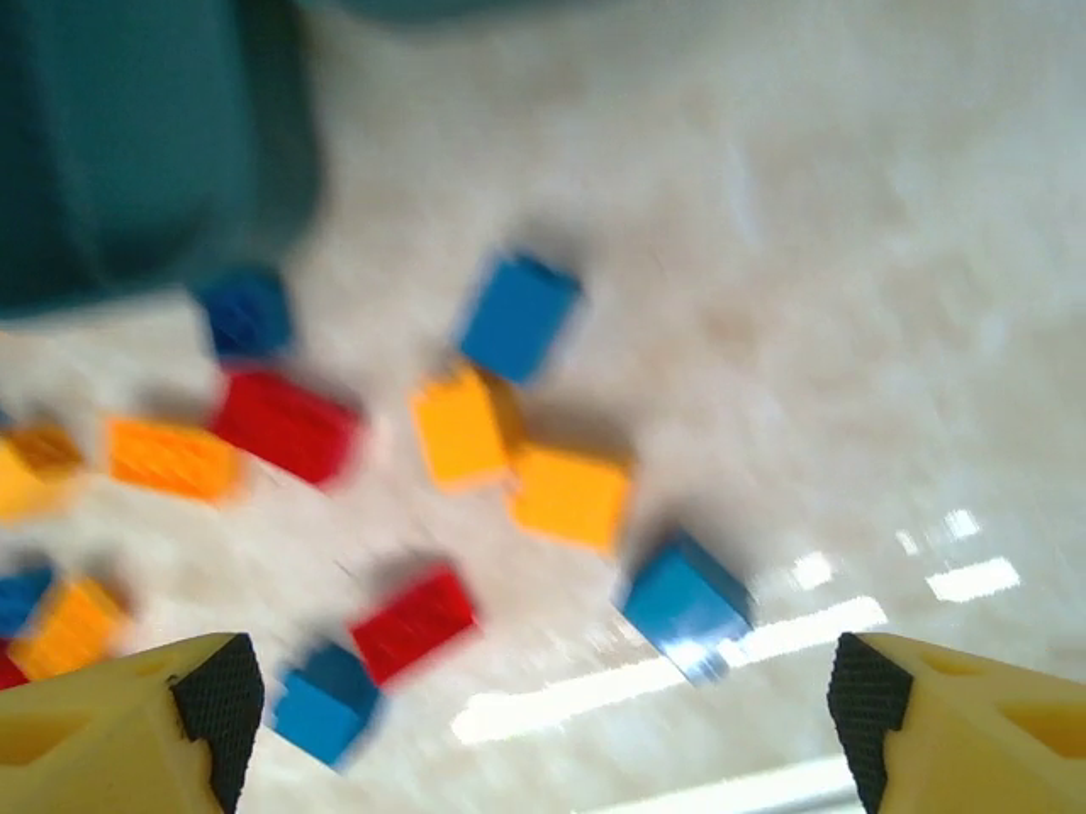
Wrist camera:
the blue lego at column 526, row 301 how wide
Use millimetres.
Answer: 32
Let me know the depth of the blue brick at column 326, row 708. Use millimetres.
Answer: 283
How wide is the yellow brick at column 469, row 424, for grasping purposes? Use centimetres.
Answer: 4.0
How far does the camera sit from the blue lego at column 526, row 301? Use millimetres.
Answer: 239
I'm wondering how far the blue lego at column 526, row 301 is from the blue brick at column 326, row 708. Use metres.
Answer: 0.192
